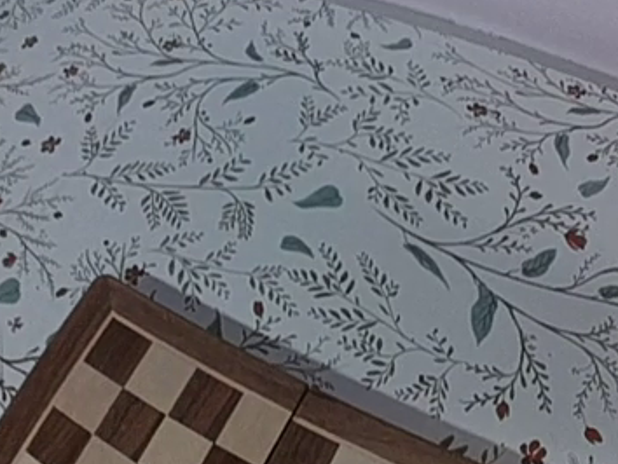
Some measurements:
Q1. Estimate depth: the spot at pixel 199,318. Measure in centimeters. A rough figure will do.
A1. About 35 cm.

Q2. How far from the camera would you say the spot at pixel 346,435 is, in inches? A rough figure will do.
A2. Close to 11 in.

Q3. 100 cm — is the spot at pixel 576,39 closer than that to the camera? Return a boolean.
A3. True

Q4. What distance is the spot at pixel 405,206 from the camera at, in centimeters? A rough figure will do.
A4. Around 39 cm.

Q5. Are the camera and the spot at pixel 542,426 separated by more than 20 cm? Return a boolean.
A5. True

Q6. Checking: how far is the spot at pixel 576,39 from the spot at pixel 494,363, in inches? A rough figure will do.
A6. Somewhere around 12 in.

